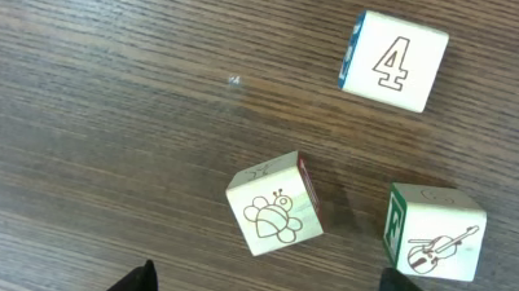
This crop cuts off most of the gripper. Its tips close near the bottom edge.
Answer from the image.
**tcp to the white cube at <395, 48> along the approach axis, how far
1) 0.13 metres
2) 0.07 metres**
2) 0.07 metres

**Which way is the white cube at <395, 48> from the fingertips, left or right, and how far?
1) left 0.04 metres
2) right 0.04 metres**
2) right 0.04 metres

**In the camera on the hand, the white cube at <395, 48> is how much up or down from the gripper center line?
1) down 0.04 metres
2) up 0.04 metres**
2) up 0.04 metres

